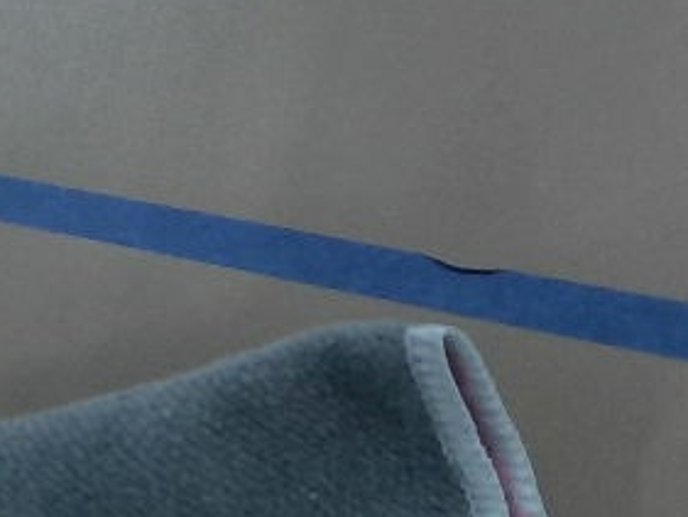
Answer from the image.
**Give me the depth of the spot at pixel 549,231. (in mm) Number only.**
208

**Distance of the spot at pixel 30,248 from camera < 370 mm?**
Yes.

**Tell me how far it is between the spot at pixel 601,417 and the spot at pixel 297,40. (in mm) Number only.**
104

**is the spot at pixel 69,339 closer than 490 mm to the camera**
Yes.

**How far from the camera would you say the spot at pixel 243,216 is? (in mm) Number only.**
232

